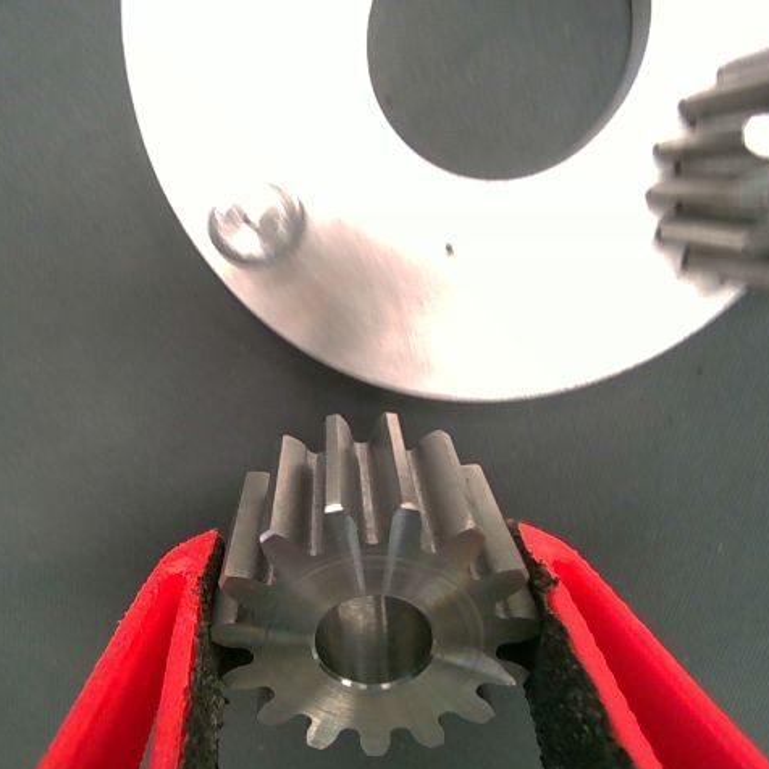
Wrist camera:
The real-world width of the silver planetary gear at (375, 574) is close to 0.041 m.
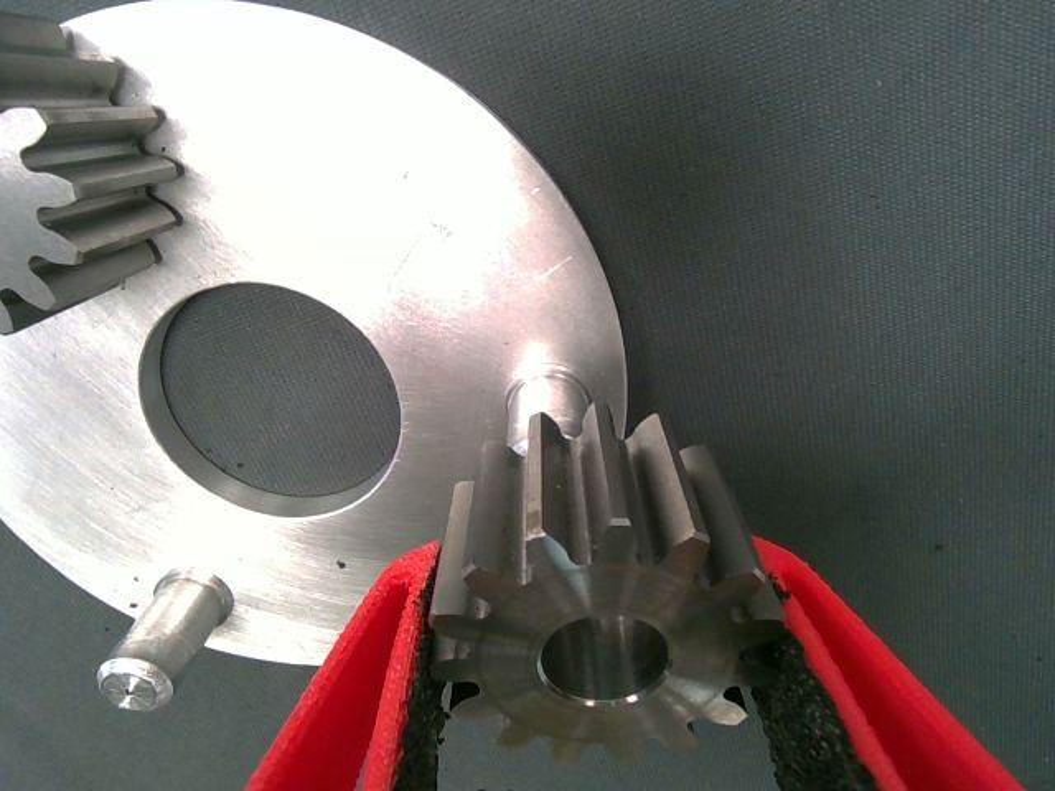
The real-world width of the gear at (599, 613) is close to 0.039 m.
